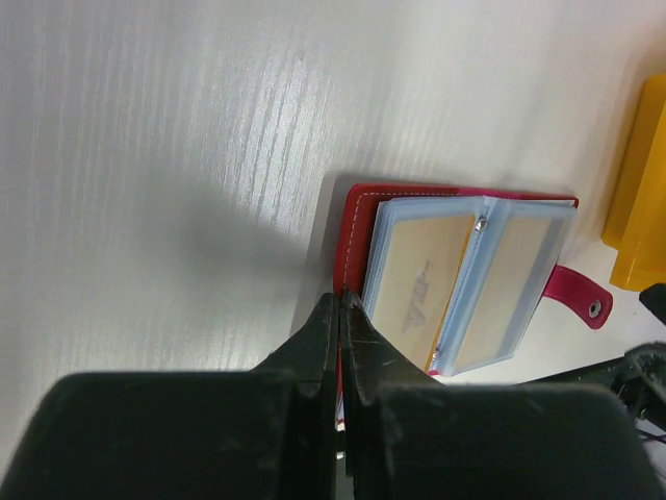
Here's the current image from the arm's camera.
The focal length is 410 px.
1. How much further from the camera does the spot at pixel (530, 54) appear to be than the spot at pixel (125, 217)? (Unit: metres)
0.051 m
